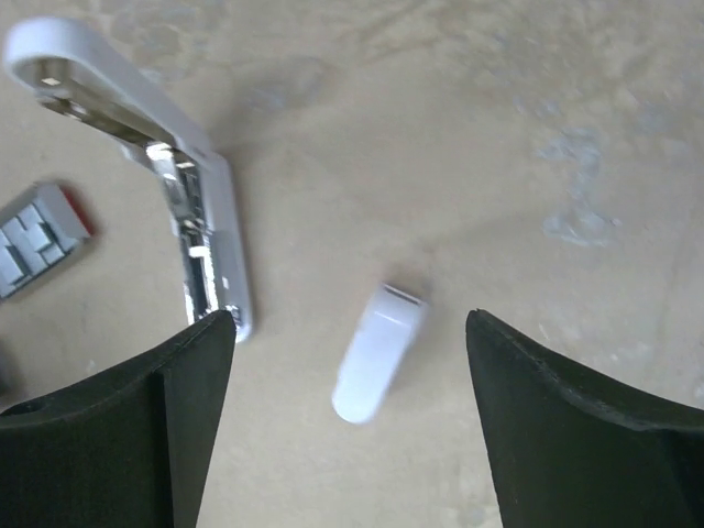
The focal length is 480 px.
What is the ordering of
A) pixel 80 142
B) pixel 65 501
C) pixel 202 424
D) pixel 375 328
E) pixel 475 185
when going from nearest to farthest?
1. pixel 65 501
2. pixel 202 424
3. pixel 375 328
4. pixel 475 185
5. pixel 80 142

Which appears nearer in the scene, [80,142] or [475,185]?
[475,185]

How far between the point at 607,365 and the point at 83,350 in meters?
0.30

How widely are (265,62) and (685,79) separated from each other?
0.686 feet

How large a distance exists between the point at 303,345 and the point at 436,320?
0.245 feet

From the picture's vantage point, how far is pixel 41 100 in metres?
0.17

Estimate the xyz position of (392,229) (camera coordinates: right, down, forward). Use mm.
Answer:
(21, -18, 254)

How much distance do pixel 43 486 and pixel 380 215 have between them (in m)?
0.21

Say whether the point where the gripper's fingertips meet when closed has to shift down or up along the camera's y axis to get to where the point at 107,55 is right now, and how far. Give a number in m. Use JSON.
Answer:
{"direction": "up", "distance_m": 0.090}

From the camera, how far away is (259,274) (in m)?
0.27

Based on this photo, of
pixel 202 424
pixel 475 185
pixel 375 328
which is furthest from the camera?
pixel 475 185

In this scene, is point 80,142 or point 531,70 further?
point 80,142

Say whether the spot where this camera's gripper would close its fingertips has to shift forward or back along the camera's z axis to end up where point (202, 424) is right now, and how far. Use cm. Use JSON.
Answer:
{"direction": "back", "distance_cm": 3.0}

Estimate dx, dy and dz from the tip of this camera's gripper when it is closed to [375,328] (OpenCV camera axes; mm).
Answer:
(12, 13, 75)

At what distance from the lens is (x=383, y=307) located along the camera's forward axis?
8.96 inches

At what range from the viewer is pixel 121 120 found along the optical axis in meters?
0.18

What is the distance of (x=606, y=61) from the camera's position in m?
0.23

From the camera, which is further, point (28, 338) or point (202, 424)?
point (28, 338)

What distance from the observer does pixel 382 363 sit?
22.3 cm

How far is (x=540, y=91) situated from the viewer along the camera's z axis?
0.24m

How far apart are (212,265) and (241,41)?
0.12 metres

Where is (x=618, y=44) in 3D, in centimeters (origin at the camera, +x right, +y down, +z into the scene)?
(12.9, -10.6, 23.0)

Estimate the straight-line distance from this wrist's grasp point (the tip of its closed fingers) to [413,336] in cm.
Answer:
11.4

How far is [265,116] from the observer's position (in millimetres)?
258

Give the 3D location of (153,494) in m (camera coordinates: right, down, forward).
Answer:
(-0.038, 0.044, 0.091)

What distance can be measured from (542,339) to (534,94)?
12.4 cm

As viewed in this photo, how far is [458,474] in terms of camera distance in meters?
0.26
